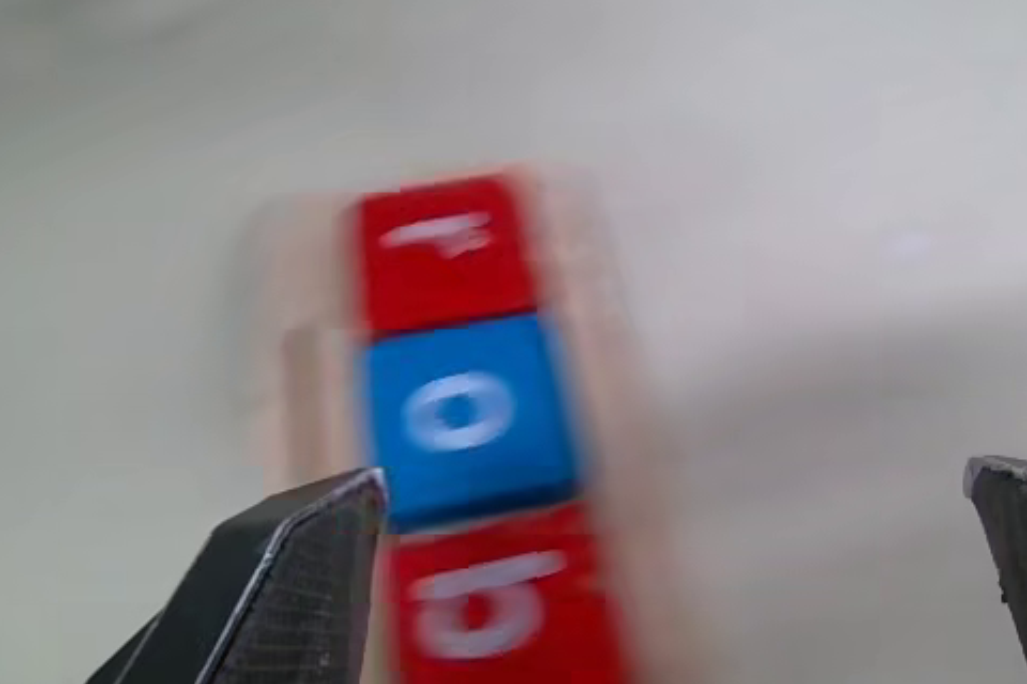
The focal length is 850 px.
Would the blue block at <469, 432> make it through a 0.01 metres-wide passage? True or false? False.
